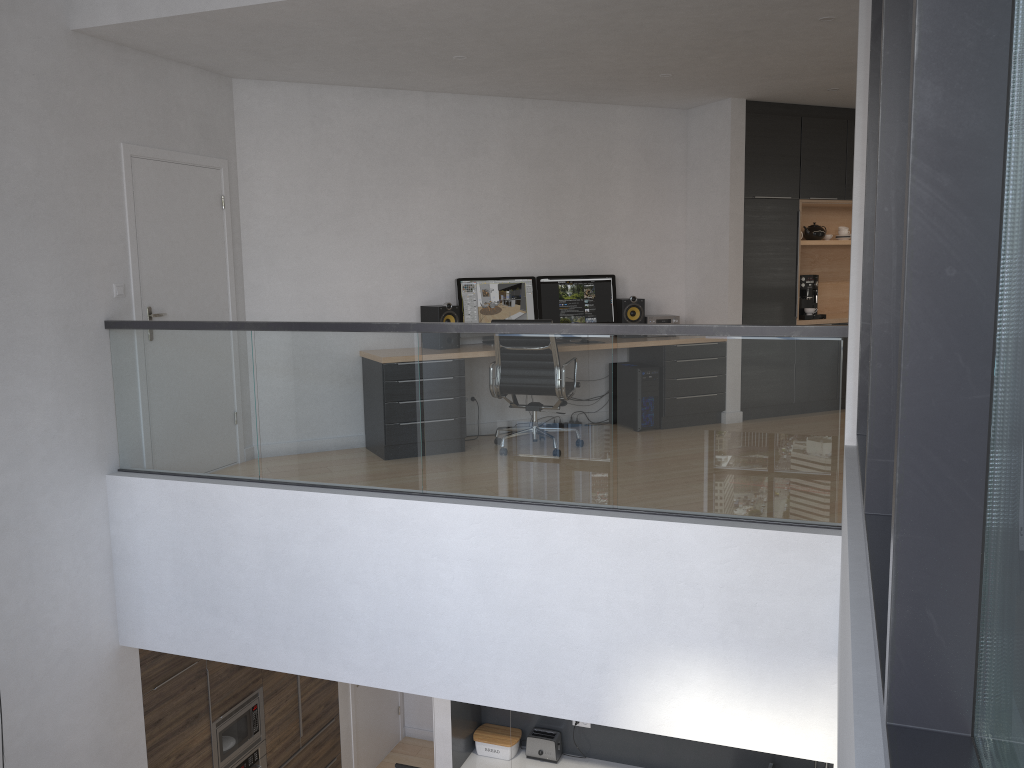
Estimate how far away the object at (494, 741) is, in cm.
713.2
